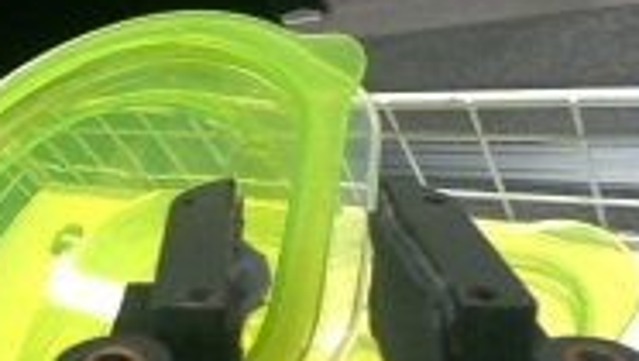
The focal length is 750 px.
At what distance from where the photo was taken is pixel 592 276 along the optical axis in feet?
0.512

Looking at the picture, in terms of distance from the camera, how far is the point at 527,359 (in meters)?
0.078

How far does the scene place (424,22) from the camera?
1820 millimetres

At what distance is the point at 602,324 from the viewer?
147 mm

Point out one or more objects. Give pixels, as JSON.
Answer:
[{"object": "tilted green container", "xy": [101, 252]}]

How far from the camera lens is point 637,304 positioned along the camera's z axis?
5.84 inches

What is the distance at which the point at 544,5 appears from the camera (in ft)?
5.582

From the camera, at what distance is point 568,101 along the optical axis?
0.193m
